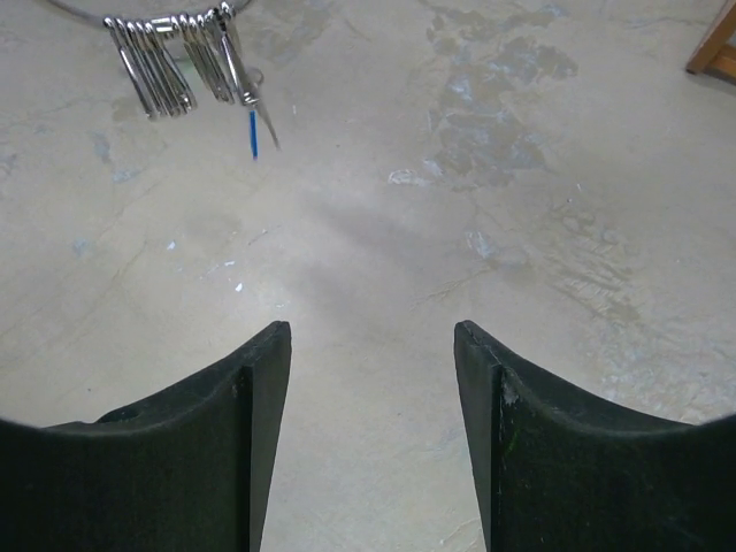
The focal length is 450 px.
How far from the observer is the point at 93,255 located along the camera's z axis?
14.64 inches

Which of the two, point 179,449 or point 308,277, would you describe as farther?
point 308,277

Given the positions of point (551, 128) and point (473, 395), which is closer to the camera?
point (473, 395)

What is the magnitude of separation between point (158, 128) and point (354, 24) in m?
0.20

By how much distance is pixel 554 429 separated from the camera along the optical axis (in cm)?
6.7

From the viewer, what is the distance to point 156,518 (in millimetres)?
63

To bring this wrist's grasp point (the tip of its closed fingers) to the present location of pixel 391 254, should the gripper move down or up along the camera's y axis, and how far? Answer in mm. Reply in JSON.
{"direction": "up", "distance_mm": 36}

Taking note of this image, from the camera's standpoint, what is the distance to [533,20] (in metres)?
0.37

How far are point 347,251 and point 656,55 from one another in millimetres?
281

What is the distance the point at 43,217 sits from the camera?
0.39m

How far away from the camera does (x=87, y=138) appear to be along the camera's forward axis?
405mm

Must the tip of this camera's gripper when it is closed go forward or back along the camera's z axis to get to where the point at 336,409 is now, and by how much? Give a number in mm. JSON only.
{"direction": "forward", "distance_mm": 161}

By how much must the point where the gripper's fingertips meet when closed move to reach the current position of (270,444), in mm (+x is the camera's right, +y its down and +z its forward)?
(-27, 27, -30)

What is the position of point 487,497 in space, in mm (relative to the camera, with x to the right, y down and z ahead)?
(27, 51, 107)

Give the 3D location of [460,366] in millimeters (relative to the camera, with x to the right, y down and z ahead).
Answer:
(27, 26, 141)

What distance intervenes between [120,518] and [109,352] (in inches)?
13.39

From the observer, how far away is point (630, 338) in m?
0.29

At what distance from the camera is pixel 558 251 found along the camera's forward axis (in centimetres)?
31.6

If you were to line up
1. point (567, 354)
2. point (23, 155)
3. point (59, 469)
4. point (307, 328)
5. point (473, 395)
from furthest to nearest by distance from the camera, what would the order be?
1. point (23, 155)
2. point (307, 328)
3. point (567, 354)
4. point (473, 395)
5. point (59, 469)

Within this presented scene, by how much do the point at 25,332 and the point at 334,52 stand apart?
1.138ft

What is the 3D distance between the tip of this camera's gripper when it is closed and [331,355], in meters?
0.18

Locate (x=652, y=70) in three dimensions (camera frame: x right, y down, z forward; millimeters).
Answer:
(212, -161, 341)

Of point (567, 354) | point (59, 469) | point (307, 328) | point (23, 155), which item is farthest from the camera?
point (23, 155)

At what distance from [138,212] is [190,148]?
69 mm

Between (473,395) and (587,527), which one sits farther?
(473,395)

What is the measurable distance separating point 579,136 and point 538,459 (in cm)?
32.3

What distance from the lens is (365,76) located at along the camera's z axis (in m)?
0.38
